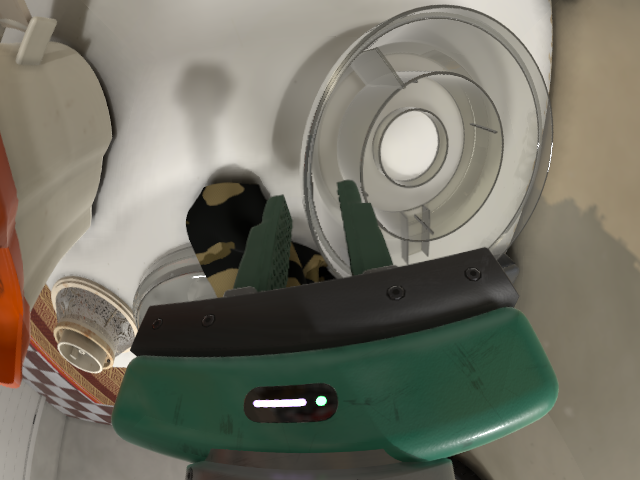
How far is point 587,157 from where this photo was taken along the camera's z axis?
16.1 centimetres

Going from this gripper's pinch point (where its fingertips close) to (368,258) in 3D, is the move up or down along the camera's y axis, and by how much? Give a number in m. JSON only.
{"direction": "down", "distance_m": 0.029}

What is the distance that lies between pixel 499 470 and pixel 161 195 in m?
0.697

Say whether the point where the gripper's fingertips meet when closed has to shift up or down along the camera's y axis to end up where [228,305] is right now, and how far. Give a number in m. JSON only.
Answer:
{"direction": "down", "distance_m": 0.041}

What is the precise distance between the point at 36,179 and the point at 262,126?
0.141 metres

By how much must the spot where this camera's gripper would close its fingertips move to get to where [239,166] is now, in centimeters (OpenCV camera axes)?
(-5.4, -3.0, 2.3)

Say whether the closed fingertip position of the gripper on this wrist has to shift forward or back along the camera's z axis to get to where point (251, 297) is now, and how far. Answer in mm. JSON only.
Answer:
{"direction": "back", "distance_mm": 82}

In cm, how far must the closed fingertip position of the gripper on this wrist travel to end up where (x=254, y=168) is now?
5.9

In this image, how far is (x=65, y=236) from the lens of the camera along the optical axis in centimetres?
11.4

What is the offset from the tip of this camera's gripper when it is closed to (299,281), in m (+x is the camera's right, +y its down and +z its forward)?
(-0.011, 0.051, 0.027)

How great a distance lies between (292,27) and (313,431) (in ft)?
0.641

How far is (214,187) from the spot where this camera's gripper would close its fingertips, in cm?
6.8

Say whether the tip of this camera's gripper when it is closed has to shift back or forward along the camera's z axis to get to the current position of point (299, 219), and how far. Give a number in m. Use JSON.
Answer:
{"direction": "forward", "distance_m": 0.059}

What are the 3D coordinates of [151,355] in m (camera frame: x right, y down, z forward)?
(-0.050, 0.034, 0.060)

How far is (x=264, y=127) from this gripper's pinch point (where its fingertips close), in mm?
66

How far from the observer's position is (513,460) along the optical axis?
250 millimetres

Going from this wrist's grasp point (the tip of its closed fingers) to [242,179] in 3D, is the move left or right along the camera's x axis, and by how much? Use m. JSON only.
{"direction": "left", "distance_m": 0.053}

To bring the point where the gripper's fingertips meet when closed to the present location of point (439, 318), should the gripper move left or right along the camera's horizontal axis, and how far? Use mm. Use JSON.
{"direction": "right", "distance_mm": 30}

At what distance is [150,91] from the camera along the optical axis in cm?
12.8

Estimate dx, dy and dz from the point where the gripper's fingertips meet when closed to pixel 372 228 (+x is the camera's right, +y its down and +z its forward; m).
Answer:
(0.025, 0.018, -0.049)
